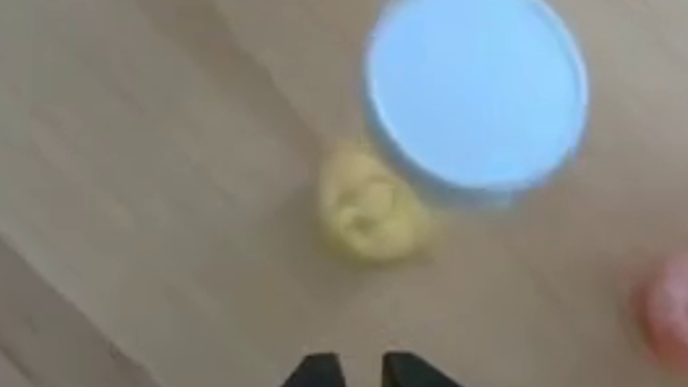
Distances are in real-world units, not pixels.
Q1. Length of the straight line joining pixel <30, 275> and pixel <579, 252>? Reply in plain English.
A1. 10.2 centimetres

Q2. Which is farther from the spot the photo was taken from, pixel <53, 132> or pixel <503, 69>? Reply in plain English.
A2. Pixel <53, 132>.

Q3. Give me the depth of pixel <686, 239>. Reply in plain English.
A3. 17.1 centimetres, roughly.

Q4. Depth to pixel <268, 100>, please. Reply in plain English.
A4. Estimated at 16.0 centimetres.

Q5. In this photo, does pixel <579, 252> lie less than 30 centimetres from the point the shot was taken from? Yes or no?
A5. yes

Q6. Tell me the distance from the viewpoint to pixel <30, 275>. Reply in plain English.
A6. About 14.7 centimetres.

Q7. Estimate, in the real 3D scene, the distance from pixel <503, 69> to pixel <686, 239>. Reply in plain English.
A7. Looks like 8.7 centimetres.

Q8. please estimate depth for pixel <56, 129>
Reply in plain English.
A8. Close to 15.2 centimetres.

